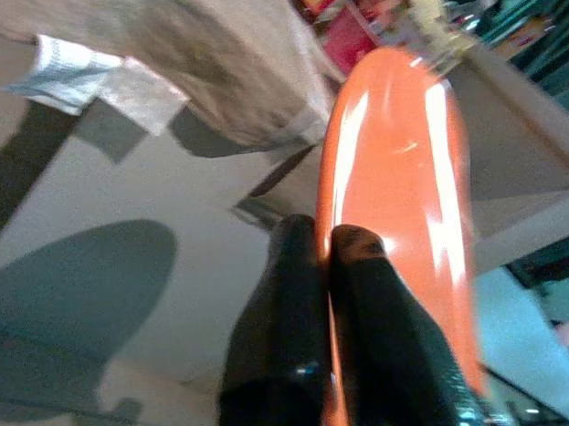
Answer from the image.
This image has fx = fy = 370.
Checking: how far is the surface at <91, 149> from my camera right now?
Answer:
45.1 centimeters
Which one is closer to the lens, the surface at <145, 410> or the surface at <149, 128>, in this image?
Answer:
The surface at <149, 128>
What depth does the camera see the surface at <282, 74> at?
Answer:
37.8 centimeters
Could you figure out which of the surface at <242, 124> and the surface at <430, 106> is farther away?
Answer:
The surface at <242, 124>
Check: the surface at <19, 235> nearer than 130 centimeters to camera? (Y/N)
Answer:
Y
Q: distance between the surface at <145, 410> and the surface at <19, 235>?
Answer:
50.4 centimeters
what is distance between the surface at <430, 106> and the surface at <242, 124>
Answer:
24.4 centimeters
